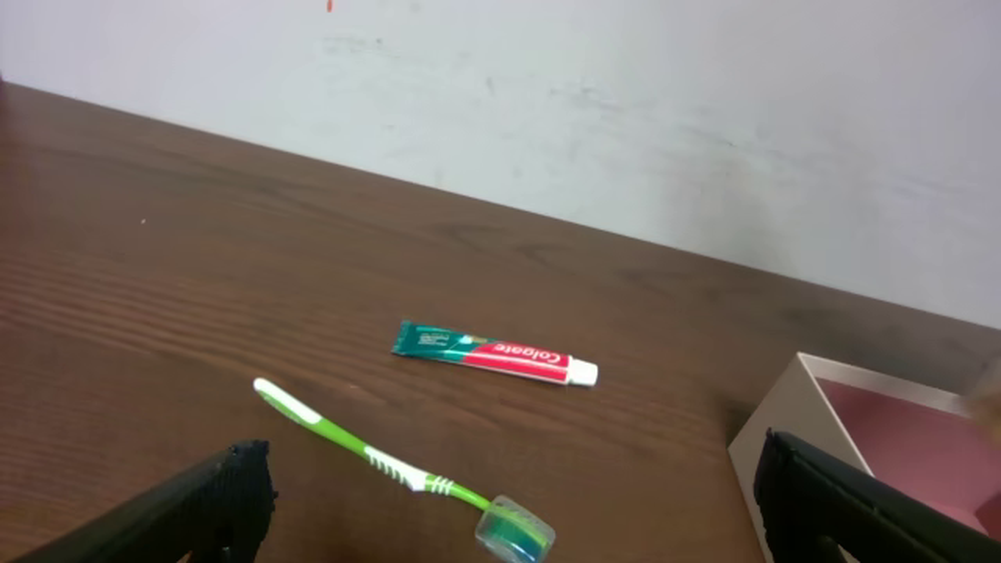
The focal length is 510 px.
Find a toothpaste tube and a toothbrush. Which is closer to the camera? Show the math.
Toothpaste tube: pixel (429, 343), depth ~ 36.1 cm
Toothbrush: pixel (516, 534), depth ~ 25.2 cm
Depths: 25.2 < 36.1
Closer: toothbrush
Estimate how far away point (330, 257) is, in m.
0.443
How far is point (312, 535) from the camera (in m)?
0.241
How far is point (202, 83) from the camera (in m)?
0.567
